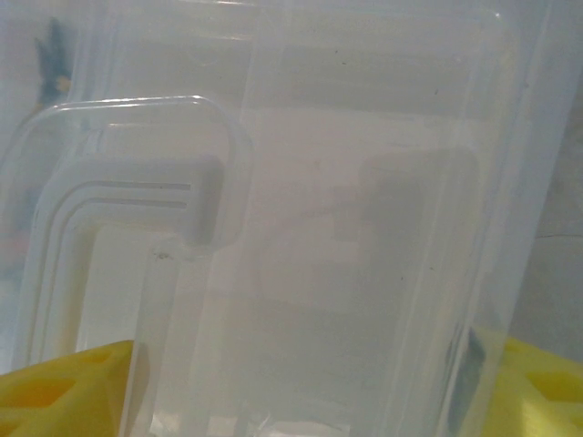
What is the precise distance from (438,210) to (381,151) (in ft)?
0.146

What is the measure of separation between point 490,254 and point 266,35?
0.191 metres

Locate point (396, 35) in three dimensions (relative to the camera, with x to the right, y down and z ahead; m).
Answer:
(0.061, -0.104, 0.199)

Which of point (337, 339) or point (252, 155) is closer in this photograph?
point (337, 339)

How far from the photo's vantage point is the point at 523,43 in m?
0.179

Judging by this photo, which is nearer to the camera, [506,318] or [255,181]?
[506,318]

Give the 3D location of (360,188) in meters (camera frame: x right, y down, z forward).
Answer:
(0.041, -0.017, 0.201)

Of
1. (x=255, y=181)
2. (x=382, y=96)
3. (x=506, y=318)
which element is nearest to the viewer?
(x=506, y=318)

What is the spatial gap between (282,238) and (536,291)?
0.130 metres

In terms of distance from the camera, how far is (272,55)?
0.232 meters

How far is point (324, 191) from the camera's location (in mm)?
209

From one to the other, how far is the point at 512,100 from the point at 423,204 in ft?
0.231

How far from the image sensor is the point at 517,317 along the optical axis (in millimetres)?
161

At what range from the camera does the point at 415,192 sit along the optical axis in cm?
19.2

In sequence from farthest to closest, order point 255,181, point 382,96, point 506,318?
point 255,181 > point 382,96 > point 506,318

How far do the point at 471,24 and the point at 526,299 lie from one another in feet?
0.462

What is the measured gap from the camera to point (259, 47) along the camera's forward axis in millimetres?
238

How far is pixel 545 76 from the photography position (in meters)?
0.178

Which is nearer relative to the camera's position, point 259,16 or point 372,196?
point 372,196

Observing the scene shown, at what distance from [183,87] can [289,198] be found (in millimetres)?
127

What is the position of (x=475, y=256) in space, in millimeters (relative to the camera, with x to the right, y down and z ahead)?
(98, 19, 184)

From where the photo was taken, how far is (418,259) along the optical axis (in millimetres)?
193

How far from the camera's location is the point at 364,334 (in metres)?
0.198
